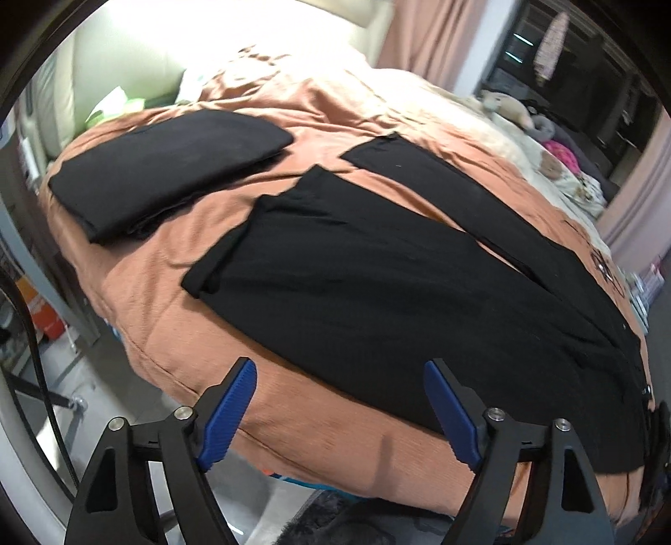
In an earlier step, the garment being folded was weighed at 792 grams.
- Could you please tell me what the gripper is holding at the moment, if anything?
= The gripper isn't holding anything.
- Judging by depth only, is point (x=466, y=358) nearer to the viewer than point (x=425, y=250)? Return a boolean.
= True
- The orange bedspread at (x=167, y=293) — depth? (Unit: cm) Leave out the unit.
= 15.1
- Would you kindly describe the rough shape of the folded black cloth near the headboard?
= Roughly rectangular
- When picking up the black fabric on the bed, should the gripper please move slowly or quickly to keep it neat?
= Slowly
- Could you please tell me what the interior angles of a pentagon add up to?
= 540 degrees
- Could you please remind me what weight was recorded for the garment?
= The garment's recorded weight was 792 grams.
- Camera distance of point (x=400, y=381)? (Unit: cm) Leave out the unit.
= 15.8
